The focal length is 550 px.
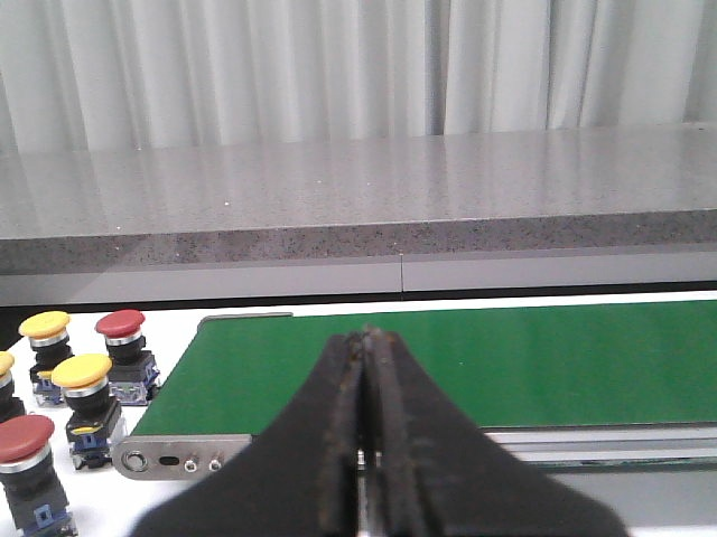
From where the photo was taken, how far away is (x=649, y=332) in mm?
400

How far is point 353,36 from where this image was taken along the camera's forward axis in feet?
3.163

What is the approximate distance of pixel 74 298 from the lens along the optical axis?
0.651 m

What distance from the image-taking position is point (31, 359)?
55.3cm

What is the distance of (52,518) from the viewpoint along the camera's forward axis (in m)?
0.331

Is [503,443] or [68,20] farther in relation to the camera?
[68,20]

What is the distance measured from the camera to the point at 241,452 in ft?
0.228

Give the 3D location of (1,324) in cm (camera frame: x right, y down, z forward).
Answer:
(-42.5, 9.4, 66.2)

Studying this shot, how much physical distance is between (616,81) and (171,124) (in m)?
0.828

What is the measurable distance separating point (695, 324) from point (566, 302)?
206mm

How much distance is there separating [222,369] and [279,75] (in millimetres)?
727

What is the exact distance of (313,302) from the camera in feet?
2.120

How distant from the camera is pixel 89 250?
0.620 meters

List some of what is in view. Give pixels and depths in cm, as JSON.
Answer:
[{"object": "green conveyor belt", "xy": [504, 358], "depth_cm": 38.0}]

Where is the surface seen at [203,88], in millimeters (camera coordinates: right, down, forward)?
(-289, -291, 1027)

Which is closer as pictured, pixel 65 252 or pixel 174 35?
pixel 65 252

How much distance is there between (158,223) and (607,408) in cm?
50.7

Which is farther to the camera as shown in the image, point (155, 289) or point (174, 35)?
point (174, 35)
